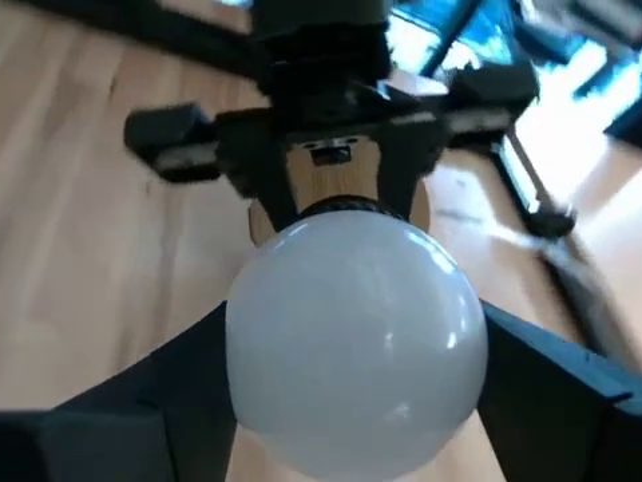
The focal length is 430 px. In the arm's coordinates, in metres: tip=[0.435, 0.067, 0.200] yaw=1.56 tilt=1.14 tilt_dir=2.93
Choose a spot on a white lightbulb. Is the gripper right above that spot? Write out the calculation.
White lightbulb: at (356, 334)
Where the gripper would land: (357, 315)
Offset right in the picture ≈ -0.011 m
Offset up in the picture ≈ -0.018 m
Picture right, in the arm's axes = (cos(yaw), sin(yaw)) = (cos(1.56), sin(1.56)) = (0.011, 1.000)
Picture up, in the arm's axes = (-sin(yaw), cos(yaw)) = (-1.000, 0.011)
Move = offset right × picture right + offset up × picture up = -0.011 × (0.011, 1.000) + (-0.018) × (-1.000, 0.011) = (0.018, -0.011) m
New position = tip + move = (0.435, 0.067) + (0.018, -0.011) = (0.453, 0.056) m
Length of the move = √(0.018² + (-0.011)²) = 0.021 m
Lined up (within 0.02 m)? 0.021 ≥ 0.02, so no
